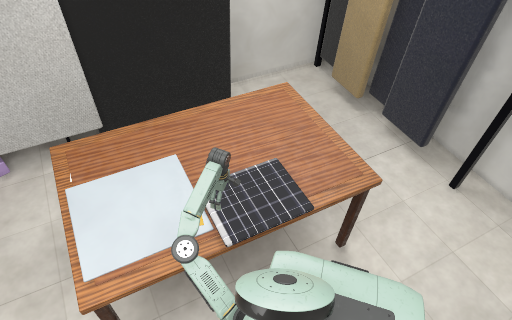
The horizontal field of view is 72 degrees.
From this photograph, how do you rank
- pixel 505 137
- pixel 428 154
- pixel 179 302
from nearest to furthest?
1. pixel 179 302
2. pixel 505 137
3. pixel 428 154

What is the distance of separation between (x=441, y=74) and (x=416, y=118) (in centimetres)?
44.7

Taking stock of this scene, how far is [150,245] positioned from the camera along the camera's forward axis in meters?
1.638

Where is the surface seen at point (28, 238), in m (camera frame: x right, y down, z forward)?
(-1.590, 0.549, 2.479)

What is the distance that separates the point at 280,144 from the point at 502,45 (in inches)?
72.72

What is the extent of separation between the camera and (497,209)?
282.9 cm

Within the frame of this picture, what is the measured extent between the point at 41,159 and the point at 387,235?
2.857 metres

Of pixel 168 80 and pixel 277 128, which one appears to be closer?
pixel 277 128

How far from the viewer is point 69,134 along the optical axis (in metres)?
2.876

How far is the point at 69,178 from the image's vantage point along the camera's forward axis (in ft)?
6.250

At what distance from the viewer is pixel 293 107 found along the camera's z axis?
239.7 centimetres

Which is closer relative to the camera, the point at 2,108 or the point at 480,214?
the point at 2,108

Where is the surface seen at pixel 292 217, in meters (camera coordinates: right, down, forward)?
(0.182, 0.286, 1.767)

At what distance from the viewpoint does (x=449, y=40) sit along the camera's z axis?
8.189 ft

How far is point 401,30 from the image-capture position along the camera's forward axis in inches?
116.80

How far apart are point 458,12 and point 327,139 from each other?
1269 mm

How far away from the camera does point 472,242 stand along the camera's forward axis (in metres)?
2.610

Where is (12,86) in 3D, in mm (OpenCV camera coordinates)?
(-1666, -503, 2426)

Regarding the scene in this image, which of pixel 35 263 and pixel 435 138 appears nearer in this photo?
pixel 35 263

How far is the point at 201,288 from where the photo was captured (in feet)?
3.892

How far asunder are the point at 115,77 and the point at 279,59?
1867mm

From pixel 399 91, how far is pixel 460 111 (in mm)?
546

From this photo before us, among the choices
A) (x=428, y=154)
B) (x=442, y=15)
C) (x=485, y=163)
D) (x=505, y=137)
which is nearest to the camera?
(x=442, y=15)
